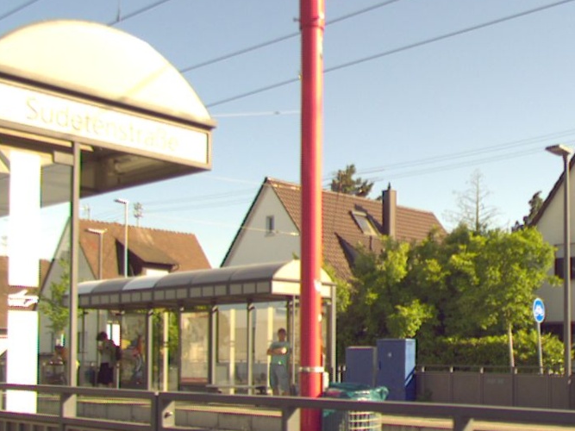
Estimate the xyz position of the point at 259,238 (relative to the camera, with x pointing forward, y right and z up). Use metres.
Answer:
(42.75, -1.27, -1.10)

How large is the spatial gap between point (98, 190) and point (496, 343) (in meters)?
20.9

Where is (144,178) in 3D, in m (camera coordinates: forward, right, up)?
(6.54, -1.03, 0.25)

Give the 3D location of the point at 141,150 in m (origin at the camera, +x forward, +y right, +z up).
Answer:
(5.67, -0.91, 0.38)

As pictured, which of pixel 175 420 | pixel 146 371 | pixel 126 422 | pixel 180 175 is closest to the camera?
pixel 180 175

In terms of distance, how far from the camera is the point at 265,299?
20097 millimetres

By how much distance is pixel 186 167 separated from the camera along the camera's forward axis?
619 cm

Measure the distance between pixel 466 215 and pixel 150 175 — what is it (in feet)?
109

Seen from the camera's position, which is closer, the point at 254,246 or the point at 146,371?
the point at 146,371

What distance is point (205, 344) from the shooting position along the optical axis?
70.4ft

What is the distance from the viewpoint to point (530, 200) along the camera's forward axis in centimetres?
6325

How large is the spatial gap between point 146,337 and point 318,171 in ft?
68.5

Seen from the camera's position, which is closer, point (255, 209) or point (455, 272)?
point (455, 272)

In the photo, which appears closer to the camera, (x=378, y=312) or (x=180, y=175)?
(x=180, y=175)

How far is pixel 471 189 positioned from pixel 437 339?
11760mm

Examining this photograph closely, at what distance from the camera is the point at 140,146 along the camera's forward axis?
5664mm

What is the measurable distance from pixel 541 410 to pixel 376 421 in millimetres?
2985

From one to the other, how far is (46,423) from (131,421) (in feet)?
5.85

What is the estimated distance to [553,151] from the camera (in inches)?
564

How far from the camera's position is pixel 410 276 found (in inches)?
1160

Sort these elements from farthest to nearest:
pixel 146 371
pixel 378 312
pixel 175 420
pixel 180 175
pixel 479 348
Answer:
pixel 378 312, pixel 479 348, pixel 146 371, pixel 175 420, pixel 180 175

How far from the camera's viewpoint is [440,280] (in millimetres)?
28034

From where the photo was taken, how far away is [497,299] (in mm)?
21767
